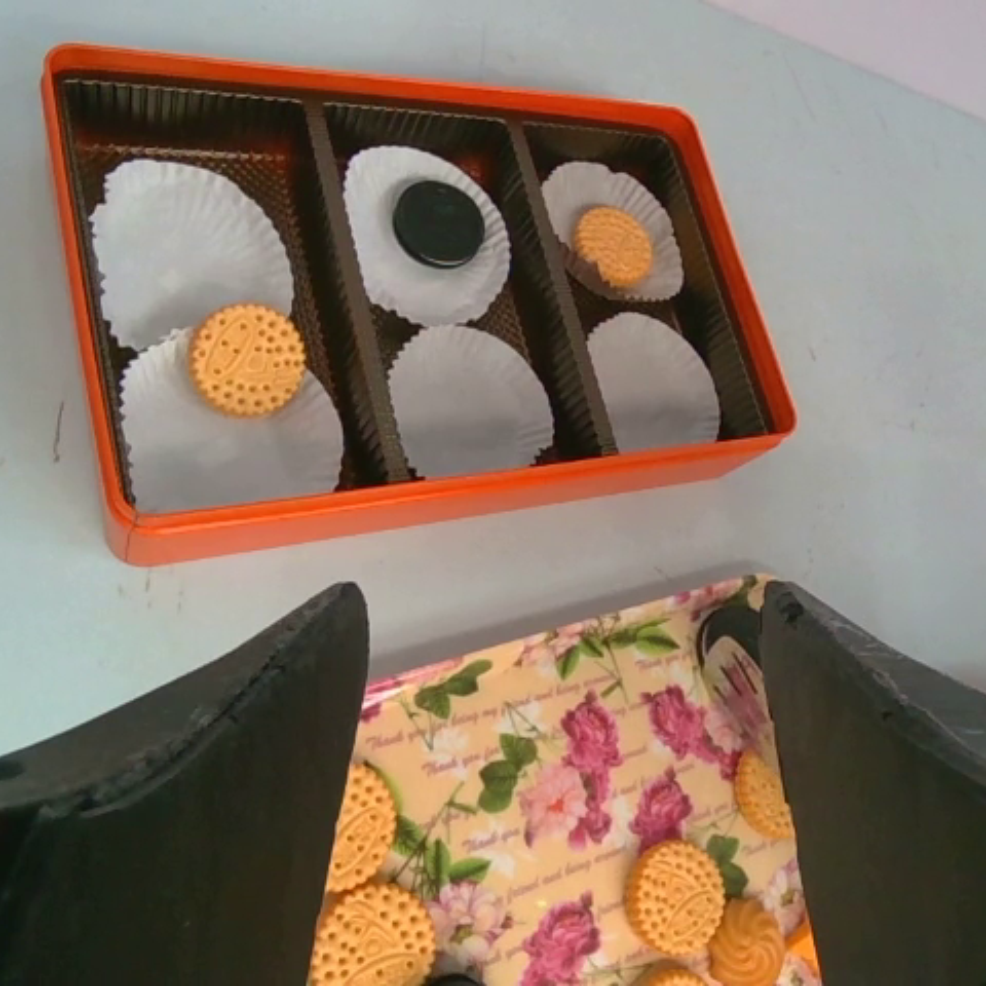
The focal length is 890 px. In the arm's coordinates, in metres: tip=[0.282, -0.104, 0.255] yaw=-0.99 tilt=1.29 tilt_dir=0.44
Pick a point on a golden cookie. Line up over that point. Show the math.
Golden cookie: at (249, 350)
Going straight down, the gripper lands at: (294, 743)
Gap right in the picture ≈ -0.041 m
Gap up in the picture ≈ 0.157 m
Picture right, in the arm's axes = (cos(yaw), sin(yaw)) = (cos(-0.99), sin(-0.99)) = (0.549, -0.836)
Picture up, in the arm's axes = (-sin(yaw), cos(yaw)) = (0.836, 0.549)
Move = gap right × picture right + gap up × picture up = -0.041 × (0.549, -0.836) + 0.157 × (0.836, 0.549) = (0.109, 0.120) m
Goal = tip + move = (0.282, -0.104) + (0.109, 0.120) = (0.391, 0.016) m
Distance to move = √(0.109² + 0.120²) = 0.162 m
Lined up before the move (within 0.02 m)? 0.162 ≥ 0.02, so no
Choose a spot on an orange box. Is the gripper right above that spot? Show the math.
Orange box: at (327, 111)
Going straight down, the gripper lands at: (294, 743)
Gap right in the picture ≈ -0.024 m, after correcting for the viewing angle (in raw pixels, the point is right of the landing spot)
Gap up in the picture ≈ 0.275 m
Picture right, in the arm's axes = (cos(yaw), sin(yaw)) = (cos(-0.99), sin(-0.99)) = (0.549, -0.836)
Picture up, in the arm's axes = (-sin(yaw), cos(yaw)) = (0.836, 0.549)
Move = gap right × picture right + gap up × picture up = -0.024 × (0.549, -0.836) + 0.275 × (0.836, 0.549) = (0.217, 0.171) m
Goal = tip + move = (0.282, -0.104) + (0.217, 0.171) = (0.499, 0.067) m
Distance to move = √(0.217² + 0.171²) = 0.276 m
Lined up (within 0.02 m)? 0.276 ≥ 0.02, so no
